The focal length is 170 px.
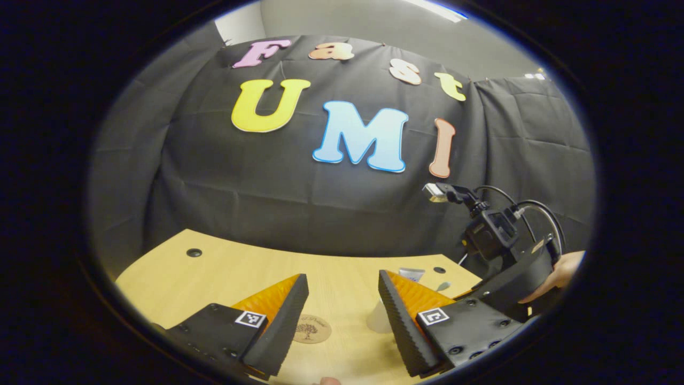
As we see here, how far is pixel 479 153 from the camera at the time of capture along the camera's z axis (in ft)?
2.684

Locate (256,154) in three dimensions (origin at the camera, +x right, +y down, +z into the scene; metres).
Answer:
(-0.386, -0.224, 0.650)

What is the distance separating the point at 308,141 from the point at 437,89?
0.893 meters

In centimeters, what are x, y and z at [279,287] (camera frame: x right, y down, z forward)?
(-5.0, 7.7, 10.8)

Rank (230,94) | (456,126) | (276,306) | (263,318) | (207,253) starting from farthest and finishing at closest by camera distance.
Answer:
(456,126), (230,94), (207,253), (276,306), (263,318)

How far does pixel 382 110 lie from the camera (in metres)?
0.711

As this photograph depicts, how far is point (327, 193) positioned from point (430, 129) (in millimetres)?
661

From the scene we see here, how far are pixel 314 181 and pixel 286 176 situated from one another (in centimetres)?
12.4

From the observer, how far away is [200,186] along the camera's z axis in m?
0.609

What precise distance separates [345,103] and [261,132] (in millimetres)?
413

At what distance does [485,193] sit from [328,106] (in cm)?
104.6

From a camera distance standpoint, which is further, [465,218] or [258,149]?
[465,218]

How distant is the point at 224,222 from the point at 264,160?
0.383m

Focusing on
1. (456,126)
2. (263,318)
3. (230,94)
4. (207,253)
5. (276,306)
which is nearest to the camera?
(263,318)

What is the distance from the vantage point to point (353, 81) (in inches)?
26.41

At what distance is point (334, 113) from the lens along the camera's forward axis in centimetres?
67.7

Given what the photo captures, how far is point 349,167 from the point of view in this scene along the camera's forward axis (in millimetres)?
728

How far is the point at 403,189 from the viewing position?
0.779 meters

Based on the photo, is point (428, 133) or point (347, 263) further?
point (428, 133)

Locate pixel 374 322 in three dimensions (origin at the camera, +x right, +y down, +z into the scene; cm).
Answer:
(6.8, 32.4, 29.5)

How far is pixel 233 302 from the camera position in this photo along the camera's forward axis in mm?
287

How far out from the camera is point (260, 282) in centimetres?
40.5

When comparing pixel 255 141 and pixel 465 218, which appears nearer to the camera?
pixel 255 141
